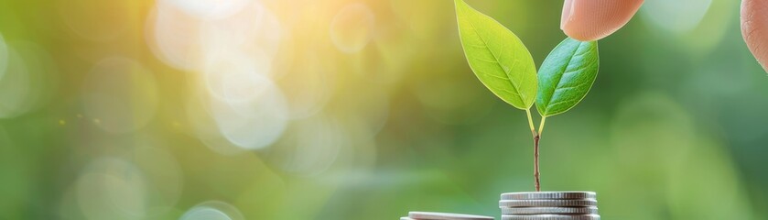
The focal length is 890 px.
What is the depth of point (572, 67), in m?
0.22
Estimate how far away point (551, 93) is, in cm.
22.6
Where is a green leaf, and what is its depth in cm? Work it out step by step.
Location: (567, 76)
Opposite edges: (542, 115), (589, 41)
Apparent span = √((589 - 542)² + (115 - 41)²) = 88 px
Actual span ≈ 2.2 cm
Depth = focal length × actual span / apparent span = 890 × 2.2 / 88 = 22.3 cm
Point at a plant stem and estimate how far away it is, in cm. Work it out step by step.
Location: (535, 149)
Opposite edges: (529, 109), (538, 191)
Apparent span = √((538 - 529)² + (191 - 109)²) = 82 px
Actual span ≈ 2.1 cm
Depth = focal length × actual span / apparent span = 890 × 2.1 / 82 = 22.8 cm
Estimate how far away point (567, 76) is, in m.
0.22
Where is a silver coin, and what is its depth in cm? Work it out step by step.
Location: (547, 203)
Opposite edges: (499, 203), (597, 203)
Apparent span = 597 - 499 = 98 px
Actual span ≈ 2.3 cm
Depth = focal length × actual span / apparent span = 890 × 2.3 / 98 = 20.9 cm
